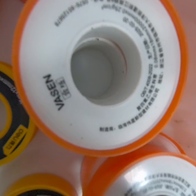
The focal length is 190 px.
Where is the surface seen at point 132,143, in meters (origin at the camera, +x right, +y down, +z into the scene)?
(0.015, 0.019, 0.080)

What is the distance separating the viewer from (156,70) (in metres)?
0.08

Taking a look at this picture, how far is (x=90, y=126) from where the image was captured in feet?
0.26

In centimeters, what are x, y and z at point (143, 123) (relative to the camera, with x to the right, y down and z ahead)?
(2.0, 1.1, 8.0)

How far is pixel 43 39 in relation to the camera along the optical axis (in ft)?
0.24

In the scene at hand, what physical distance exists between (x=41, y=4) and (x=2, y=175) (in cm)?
9.8

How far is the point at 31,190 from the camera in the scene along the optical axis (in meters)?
0.11

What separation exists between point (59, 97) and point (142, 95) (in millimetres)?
34

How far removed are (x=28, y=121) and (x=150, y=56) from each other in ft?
0.24

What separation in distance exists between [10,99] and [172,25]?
88 mm

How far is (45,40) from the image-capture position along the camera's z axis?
74 millimetres

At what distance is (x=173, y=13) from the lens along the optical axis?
0.08 metres

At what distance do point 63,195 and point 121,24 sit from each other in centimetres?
9.4

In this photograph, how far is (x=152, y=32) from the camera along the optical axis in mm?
82

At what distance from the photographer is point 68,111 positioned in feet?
0.25

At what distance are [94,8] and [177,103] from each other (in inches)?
1.99

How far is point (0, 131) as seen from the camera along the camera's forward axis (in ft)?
0.39

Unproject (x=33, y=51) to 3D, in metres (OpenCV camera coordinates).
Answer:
(-0.023, -0.016, 0.074)
